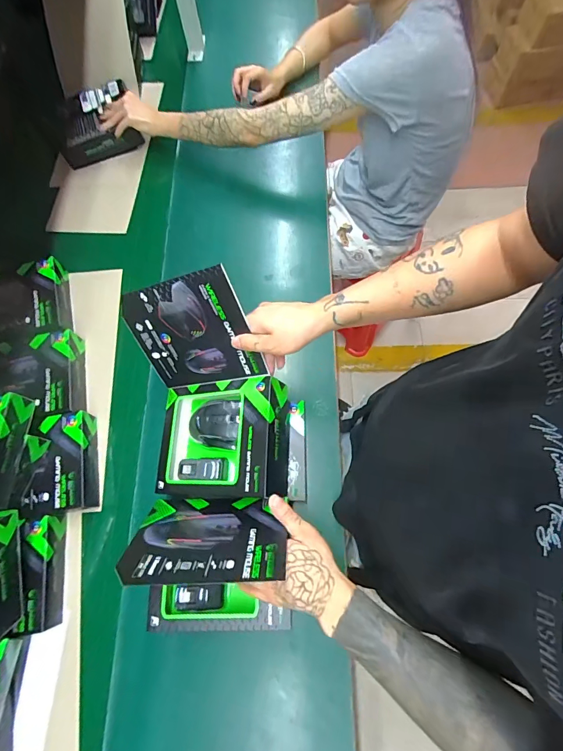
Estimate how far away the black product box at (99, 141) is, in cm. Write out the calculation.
Opposite edges: (65, 159), (141, 134)
True span ≈ 18.4 cm
Span in the image = √((141 − 65)² + (159 − 134)²) = 80 px
Focal length ≈ 370 px
Depth = focal length × true span ÷ span in the image = 370 × 18.4 ÷ 80 = 85.1 cm
